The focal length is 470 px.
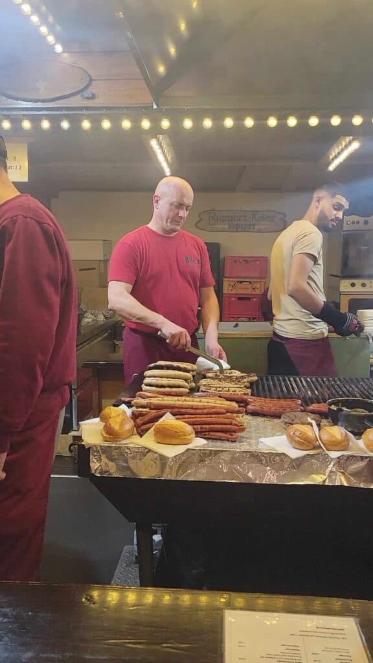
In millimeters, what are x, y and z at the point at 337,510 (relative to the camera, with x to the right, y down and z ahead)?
(401, 475, 1258)

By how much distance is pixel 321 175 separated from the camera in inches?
110

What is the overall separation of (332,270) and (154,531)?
1.77 metres

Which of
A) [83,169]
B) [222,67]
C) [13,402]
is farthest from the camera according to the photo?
[83,169]

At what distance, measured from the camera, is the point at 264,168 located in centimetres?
281

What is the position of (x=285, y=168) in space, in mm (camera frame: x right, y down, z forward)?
(582, -960, 2797)

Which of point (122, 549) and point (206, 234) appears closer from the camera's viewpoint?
point (122, 549)

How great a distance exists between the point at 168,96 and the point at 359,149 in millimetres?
1127

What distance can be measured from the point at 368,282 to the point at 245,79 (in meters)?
1.42

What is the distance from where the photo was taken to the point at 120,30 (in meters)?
2.12

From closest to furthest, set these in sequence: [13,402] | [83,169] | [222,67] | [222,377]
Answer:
[13,402], [222,377], [222,67], [83,169]

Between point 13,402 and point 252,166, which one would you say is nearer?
point 13,402

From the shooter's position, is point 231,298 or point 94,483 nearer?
point 94,483

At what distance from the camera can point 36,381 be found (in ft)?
3.89

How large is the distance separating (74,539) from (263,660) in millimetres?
1785

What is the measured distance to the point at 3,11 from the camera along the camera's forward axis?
212 cm

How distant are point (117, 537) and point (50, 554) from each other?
1.03 ft

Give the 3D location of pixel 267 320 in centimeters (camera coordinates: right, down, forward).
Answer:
(51, -7, 297)

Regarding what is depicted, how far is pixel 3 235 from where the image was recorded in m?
1.20

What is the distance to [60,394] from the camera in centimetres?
139

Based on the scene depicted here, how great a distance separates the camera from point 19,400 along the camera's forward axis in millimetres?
1165

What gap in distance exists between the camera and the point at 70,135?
2.68m

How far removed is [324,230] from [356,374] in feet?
3.05
